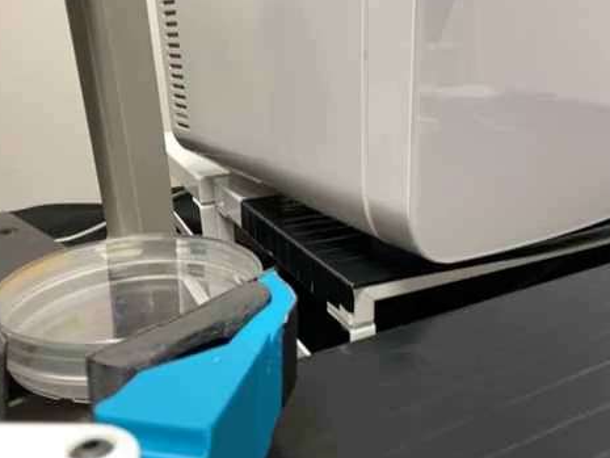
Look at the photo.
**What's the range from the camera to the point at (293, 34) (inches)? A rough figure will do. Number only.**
13

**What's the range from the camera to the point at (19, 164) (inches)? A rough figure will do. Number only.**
37

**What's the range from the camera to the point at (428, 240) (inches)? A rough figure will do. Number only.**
12

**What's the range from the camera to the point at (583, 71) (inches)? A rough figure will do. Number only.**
12

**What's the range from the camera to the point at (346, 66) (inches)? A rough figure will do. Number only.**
11

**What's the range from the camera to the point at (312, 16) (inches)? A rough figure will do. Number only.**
12

